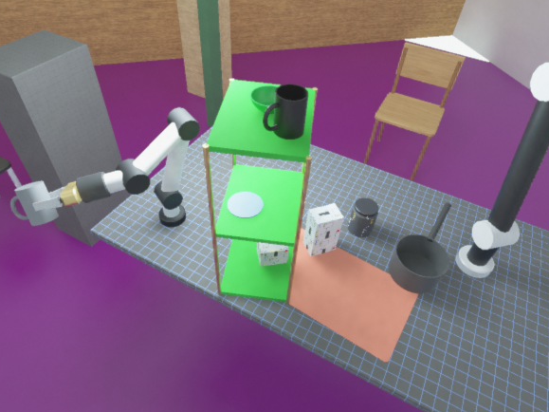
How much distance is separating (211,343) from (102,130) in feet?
4.236

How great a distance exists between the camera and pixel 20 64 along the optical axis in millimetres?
1669

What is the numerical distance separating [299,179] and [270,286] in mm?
342

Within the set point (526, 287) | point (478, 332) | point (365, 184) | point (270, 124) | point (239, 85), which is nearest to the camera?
point (270, 124)

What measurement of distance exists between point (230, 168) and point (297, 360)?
106.5 cm

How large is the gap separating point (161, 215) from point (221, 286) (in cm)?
35.5

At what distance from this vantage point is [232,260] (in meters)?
1.255

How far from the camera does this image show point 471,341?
3.673 ft

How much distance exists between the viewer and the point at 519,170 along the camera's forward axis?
103.6 cm

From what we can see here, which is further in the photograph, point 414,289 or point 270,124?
point 414,289

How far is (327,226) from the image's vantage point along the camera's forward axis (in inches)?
47.54

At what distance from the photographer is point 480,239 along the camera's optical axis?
3.918 feet

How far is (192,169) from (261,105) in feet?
2.648

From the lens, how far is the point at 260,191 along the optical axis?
109.0cm

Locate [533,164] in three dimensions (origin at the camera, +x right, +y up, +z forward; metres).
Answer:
(0.687, 0.110, 1.012)

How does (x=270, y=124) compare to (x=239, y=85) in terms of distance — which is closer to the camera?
(x=270, y=124)

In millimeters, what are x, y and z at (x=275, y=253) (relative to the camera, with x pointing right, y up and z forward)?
(3, -150, 1211)

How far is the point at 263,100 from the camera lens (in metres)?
0.893

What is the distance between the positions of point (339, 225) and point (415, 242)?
28.1 centimetres

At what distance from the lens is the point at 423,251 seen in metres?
1.305

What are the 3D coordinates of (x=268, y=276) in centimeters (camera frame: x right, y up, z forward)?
(-1.8, -22.4, 122.0)

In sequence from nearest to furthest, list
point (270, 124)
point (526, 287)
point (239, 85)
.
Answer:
point (270, 124) → point (239, 85) → point (526, 287)
